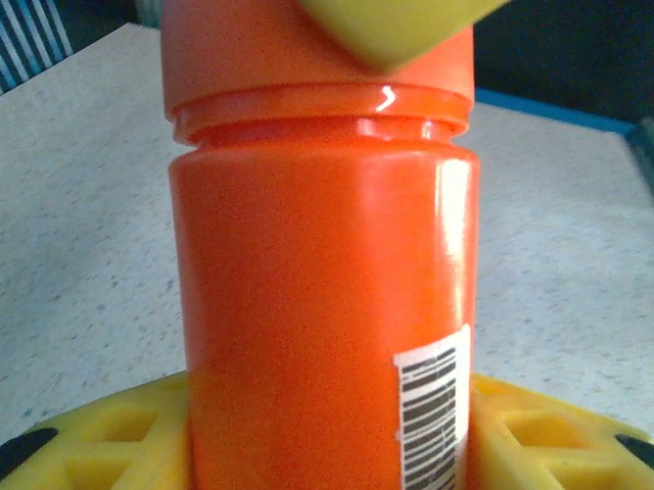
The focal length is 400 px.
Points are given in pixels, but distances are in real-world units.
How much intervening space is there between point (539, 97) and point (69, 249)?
1.985 feet

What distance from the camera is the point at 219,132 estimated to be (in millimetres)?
54

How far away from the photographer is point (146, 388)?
74mm

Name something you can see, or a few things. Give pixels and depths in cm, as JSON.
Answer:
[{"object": "orange bottle", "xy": [317, 285], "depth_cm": 5.0}]

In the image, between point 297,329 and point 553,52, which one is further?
point 553,52

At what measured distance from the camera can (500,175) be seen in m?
0.43

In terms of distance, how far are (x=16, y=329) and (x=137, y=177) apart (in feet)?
0.53

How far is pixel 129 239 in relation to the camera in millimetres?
312

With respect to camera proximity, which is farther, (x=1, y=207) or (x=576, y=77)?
(x=576, y=77)

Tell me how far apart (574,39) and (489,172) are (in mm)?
247

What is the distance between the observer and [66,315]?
0.26 m

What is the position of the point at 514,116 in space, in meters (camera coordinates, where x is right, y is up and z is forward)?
(0.245, 0.167, 0.516)

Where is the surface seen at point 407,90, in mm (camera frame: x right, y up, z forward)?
(10, 20, 51)

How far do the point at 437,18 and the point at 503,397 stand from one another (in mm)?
62

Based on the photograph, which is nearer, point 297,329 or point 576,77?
point 297,329

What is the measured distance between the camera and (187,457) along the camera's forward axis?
6.2 centimetres

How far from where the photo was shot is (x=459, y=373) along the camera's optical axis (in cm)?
5.8

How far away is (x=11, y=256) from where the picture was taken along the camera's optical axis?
0.29 meters
